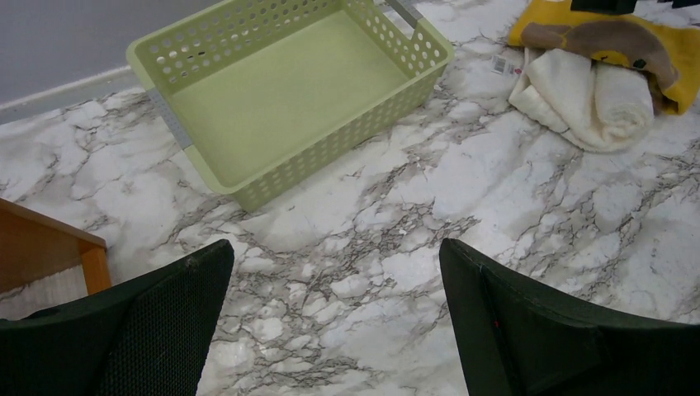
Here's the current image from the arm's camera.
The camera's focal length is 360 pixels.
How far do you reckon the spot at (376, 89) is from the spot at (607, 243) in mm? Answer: I get 331 mm.
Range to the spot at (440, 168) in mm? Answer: Estimated at 430 mm.
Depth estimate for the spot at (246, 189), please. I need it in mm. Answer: It's 339 mm away.
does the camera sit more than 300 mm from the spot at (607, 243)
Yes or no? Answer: yes
